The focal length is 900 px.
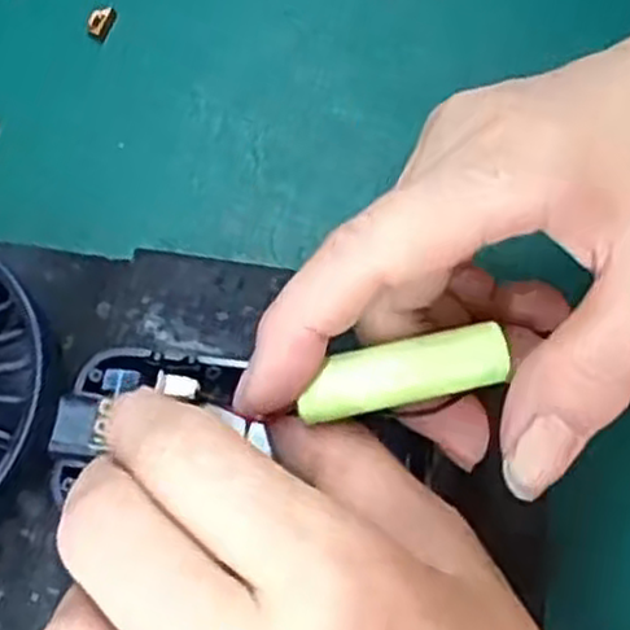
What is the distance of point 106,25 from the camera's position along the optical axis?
0.328 m

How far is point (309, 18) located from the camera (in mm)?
336

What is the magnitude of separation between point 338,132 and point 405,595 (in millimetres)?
187

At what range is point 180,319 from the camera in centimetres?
26.1

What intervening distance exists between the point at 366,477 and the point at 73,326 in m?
0.115

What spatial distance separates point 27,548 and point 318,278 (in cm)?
12.4

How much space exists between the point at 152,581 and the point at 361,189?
0.168m

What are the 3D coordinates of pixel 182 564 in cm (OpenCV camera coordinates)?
(-2.3, 4.3, 17.5)

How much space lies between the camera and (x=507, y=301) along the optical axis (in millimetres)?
243

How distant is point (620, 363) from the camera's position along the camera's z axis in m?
0.194

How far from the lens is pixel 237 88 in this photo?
1.065ft

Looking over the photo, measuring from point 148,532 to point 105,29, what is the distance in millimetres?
214

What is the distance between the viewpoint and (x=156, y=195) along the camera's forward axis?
1.010 feet

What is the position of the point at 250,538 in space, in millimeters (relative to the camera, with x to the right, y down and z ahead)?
(-11, 39, 172)

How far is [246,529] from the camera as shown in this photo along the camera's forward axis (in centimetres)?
17.3

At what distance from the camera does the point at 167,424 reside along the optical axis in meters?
0.186

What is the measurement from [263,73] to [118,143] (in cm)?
6.0

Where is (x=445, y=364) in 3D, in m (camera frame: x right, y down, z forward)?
(0.030, 0.010, 0.211)
